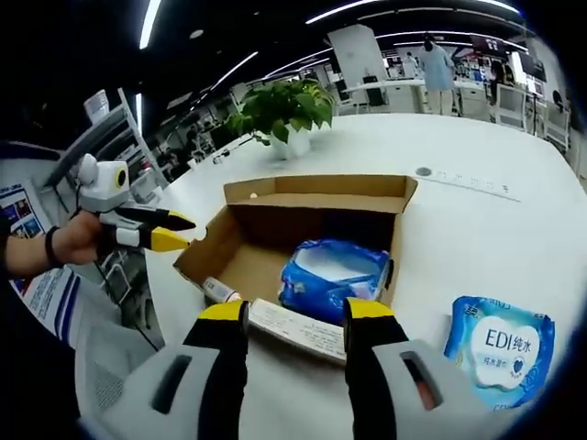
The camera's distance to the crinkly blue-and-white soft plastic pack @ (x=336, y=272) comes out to 20.0 cm.
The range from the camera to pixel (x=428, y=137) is 46.7 cm.
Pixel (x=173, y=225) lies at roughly 25.2 cm from the camera.
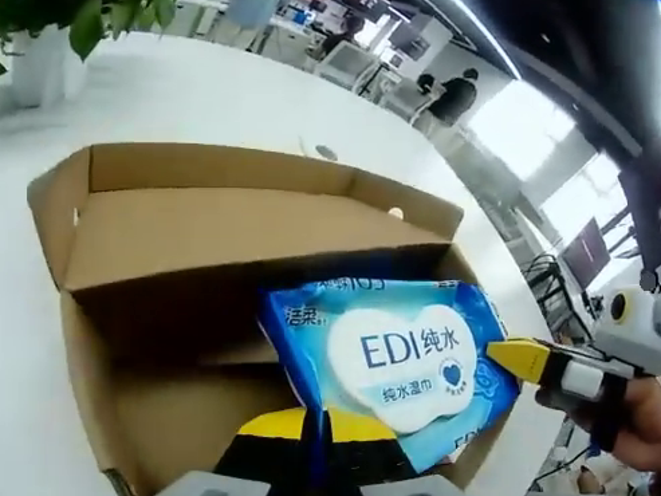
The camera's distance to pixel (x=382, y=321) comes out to 14.3 cm.
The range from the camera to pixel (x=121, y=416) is 10.5 cm.
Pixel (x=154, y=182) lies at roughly 20.1 cm from the camera.
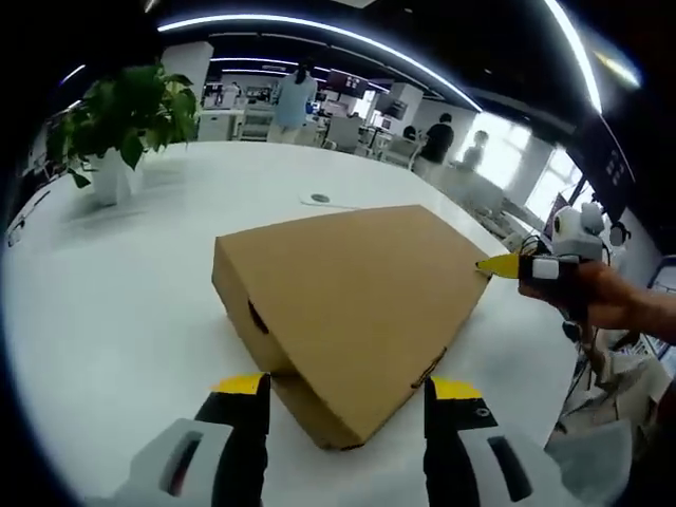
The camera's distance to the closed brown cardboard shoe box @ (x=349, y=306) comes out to 12.8 cm.
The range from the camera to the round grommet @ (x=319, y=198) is 45.1 cm.
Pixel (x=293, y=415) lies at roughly 14.4 cm from the camera.
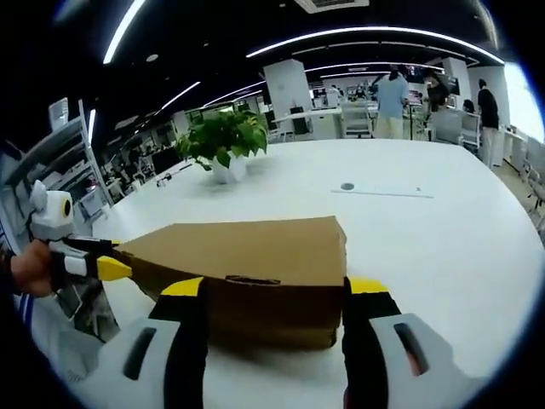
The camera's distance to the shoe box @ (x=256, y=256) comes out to 13.9 cm.
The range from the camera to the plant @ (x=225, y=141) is 59.0 cm.
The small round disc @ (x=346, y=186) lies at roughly 47.2 cm from the camera.
